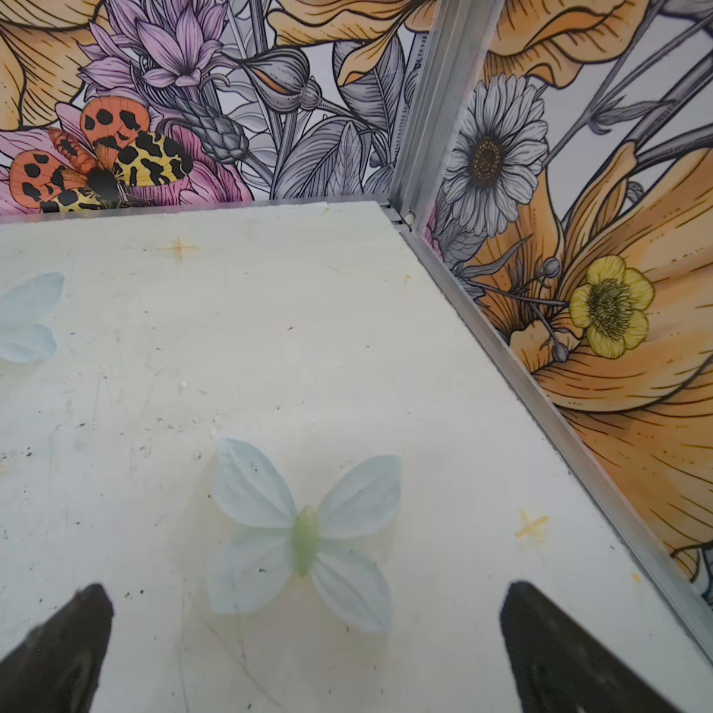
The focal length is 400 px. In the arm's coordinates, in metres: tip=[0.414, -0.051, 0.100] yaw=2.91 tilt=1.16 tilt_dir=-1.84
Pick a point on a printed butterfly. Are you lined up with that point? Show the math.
Printed butterfly: at (305, 530)
Going straight down, the gripper lands at: (282, 657)
Error right in the image ≈ 0.010 m
Error up in the image ≈ 0.051 m
Image right, in the arm's axes = (cos(yaw), sin(yaw)) = (cos(2.91), sin(2.91)) = (-0.973, 0.230)
Image up, in the arm's axes = (-sin(yaw), cos(yaw)) = (-0.230, -0.973)
Move = error right * image right + error up * image up = 0.010 * (-0.973, 0.230) + 0.051 * (-0.230, -0.973) = (-0.021, -0.047) m
Goal = tip + move = (0.414, -0.051) + (-0.021, -0.047) = (0.393, -0.098) m
Length of the move = sqrt((-0.021)^2 + (-0.047)^2) = 0.051 m
Lined up (within 0.02 m)? 0.051 >= 0.02, so no
